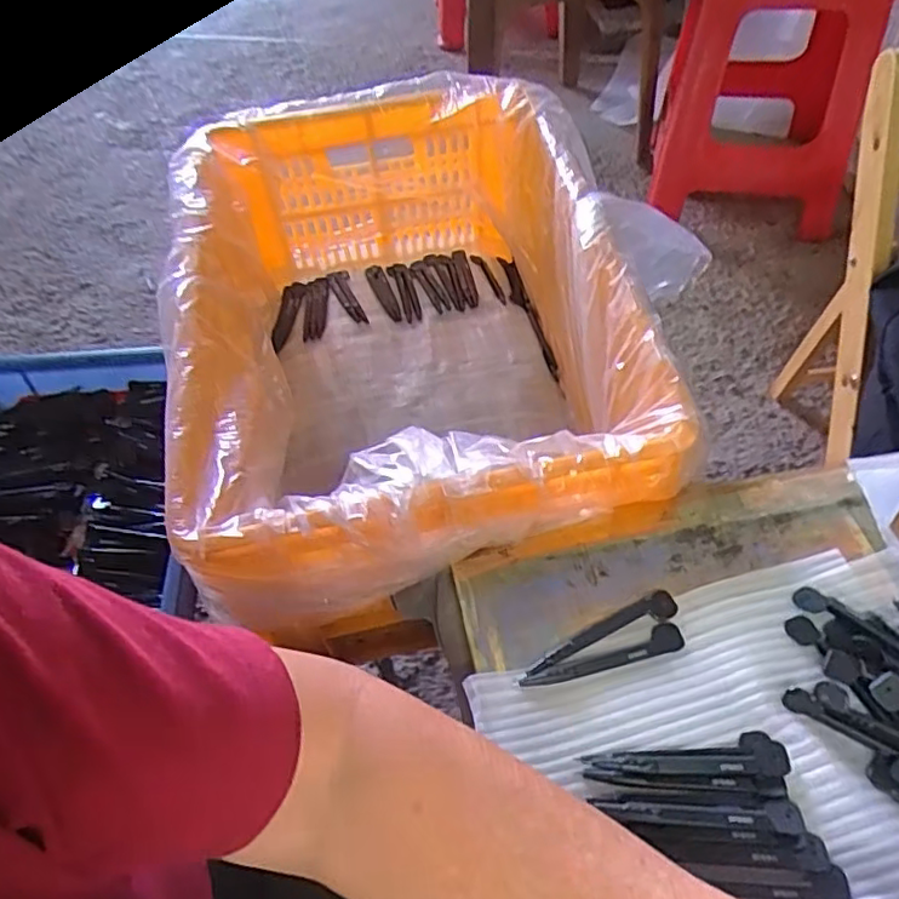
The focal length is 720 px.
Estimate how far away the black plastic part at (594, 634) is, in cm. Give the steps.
Opposite edges: (521, 686), (675, 601)
Actual span ≈ 10.3 cm
Span in the image = sqrt((675 - 521)^2 + (686 - 601)^2) = 176 px
Depth = focal length * actual span / span in the image = 720 * 10.3 / 176 = 42.1 cm
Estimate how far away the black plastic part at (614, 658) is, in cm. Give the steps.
Opposite edges: (519, 680), (681, 633)
Actual span ≈ 9.6 cm
Span in the image = sqrt((681 - 519)^2 + (680 - 633)^2) = 169 px
Depth = focal length * actual span / span in the image = 720 * 9.6 / 169 = 40.9 cm
